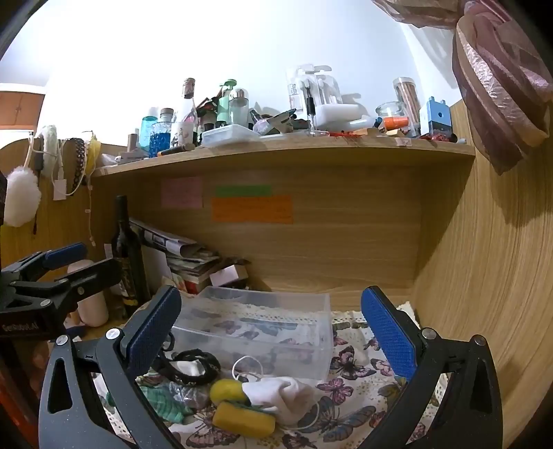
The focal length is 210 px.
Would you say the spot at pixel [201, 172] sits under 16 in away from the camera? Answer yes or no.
No
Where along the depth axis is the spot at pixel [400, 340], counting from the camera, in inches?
2.6 in
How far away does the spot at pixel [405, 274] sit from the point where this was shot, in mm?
446 mm
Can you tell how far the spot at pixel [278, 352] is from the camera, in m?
0.259 m
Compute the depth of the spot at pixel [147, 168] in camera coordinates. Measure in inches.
13.5 in
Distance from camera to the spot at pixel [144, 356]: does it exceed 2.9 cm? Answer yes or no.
Yes
